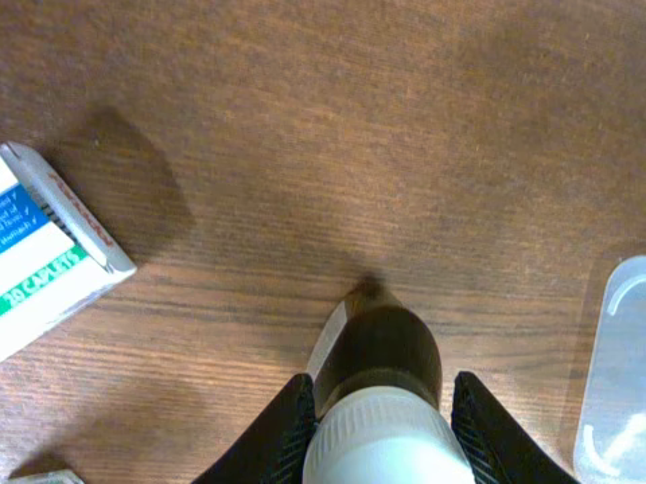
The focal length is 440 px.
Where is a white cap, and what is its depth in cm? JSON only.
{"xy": [382, 442], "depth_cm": 6.9}
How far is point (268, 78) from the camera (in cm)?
17.0
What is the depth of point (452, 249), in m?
0.189
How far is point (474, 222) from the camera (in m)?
0.191
